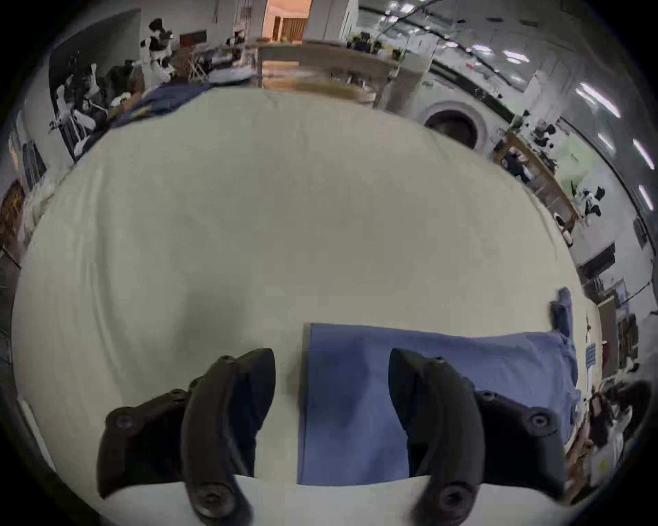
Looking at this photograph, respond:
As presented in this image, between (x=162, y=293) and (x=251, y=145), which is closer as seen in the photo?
(x=162, y=293)

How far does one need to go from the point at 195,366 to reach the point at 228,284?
69 millimetres

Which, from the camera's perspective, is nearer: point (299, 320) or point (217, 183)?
point (299, 320)

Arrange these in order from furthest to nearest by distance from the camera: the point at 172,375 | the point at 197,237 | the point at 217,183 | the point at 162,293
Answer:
1. the point at 217,183
2. the point at 197,237
3. the point at 162,293
4. the point at 172,375

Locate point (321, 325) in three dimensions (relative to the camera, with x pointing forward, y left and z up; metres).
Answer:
(0.140, 0.006, -0.046)

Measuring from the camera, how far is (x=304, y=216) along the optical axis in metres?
0.18

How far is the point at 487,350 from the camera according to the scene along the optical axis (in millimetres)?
149

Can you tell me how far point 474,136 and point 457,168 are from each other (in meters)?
0.84

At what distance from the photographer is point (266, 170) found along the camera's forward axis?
209 mm

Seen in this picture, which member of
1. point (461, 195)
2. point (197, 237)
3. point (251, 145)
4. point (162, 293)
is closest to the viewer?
point (162, 293)

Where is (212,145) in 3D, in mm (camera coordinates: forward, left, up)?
(220, 172, 175)

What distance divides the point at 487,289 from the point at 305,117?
421mm

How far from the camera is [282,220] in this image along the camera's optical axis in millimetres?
178

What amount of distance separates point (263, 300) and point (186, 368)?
8.1 centimetres

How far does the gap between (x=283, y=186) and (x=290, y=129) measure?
158 millimetres

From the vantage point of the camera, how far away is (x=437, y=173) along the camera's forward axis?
0.992ft

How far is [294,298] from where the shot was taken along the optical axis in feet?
0.48

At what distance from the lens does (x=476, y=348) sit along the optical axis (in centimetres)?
15.2

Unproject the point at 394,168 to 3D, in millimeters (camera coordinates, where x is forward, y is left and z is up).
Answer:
(269, -100, 148)

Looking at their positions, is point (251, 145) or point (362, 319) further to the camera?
point (251, 145)

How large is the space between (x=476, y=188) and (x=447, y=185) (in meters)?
0.12

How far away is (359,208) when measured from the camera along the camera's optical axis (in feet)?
0.68

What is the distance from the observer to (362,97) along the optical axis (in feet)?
2.98
